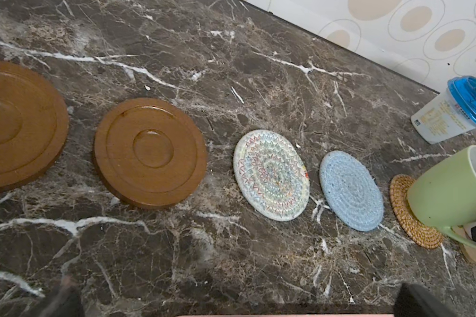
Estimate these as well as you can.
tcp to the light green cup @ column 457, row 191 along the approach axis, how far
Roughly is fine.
I'd say 26 cm.
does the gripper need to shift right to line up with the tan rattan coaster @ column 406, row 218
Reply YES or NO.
YES
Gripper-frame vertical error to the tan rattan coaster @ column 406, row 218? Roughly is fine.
You'd move 23 cm down.
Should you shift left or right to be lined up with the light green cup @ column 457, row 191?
Should be right.
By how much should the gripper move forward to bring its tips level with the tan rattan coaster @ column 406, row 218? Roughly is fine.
Approx. 29 cm.
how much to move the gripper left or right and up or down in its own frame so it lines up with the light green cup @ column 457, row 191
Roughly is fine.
Move the gripper 27 cm right and 16 cm down.
